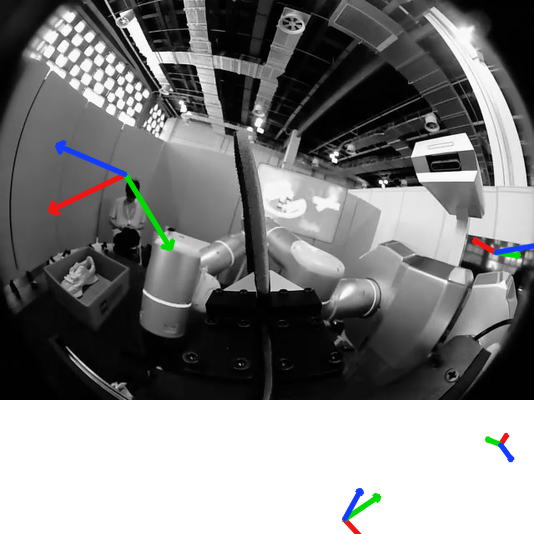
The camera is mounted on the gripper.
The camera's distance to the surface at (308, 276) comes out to 1.1 ft.
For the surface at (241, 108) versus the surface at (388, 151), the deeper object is the surface at (241, 108).
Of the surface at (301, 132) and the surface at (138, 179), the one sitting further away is the surface at (301, 132).
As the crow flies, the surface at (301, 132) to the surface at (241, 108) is 8.2 ft.
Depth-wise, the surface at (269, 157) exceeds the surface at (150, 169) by 17.9 ft.
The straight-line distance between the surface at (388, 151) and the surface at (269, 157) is 16.6 ft.
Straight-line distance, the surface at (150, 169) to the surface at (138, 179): 0.8 ft.
